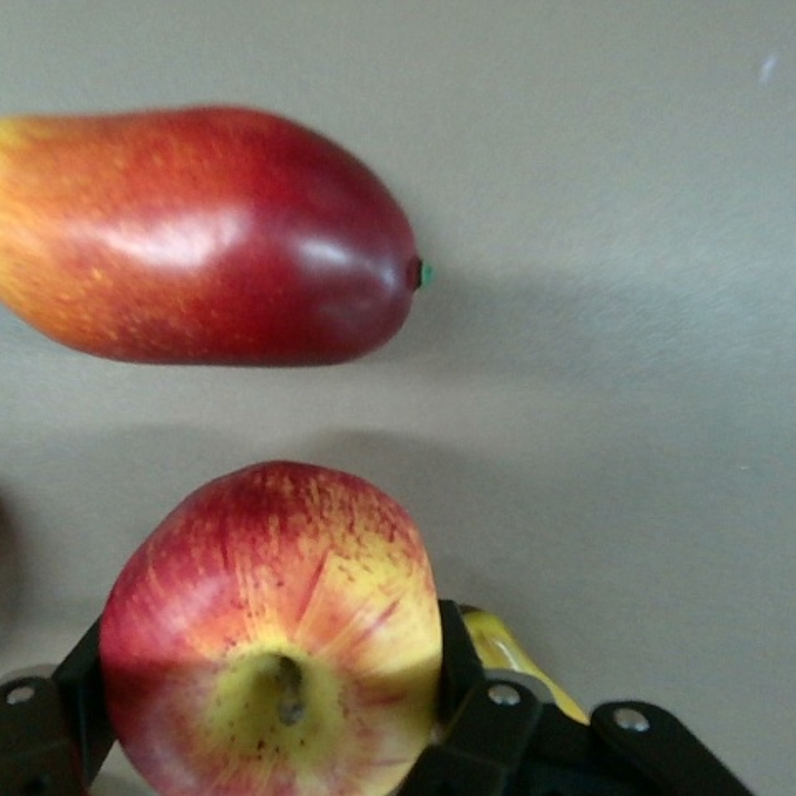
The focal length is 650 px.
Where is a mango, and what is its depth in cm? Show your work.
Location: (178, 237)
Endpoints: (180, 110), (180, 364)
Size in the image = 364 − 110 = 254 px
True size ≈ 5.9 cm
Distance = focal length × true size ÷ size in the image = 650 × 5.9 ÷ 254 = 15.1 cm
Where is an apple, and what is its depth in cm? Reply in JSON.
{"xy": [272, 622], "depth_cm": 11.3}
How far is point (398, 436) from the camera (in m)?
0.208
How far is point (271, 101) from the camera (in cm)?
19.0
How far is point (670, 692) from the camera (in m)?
0.226
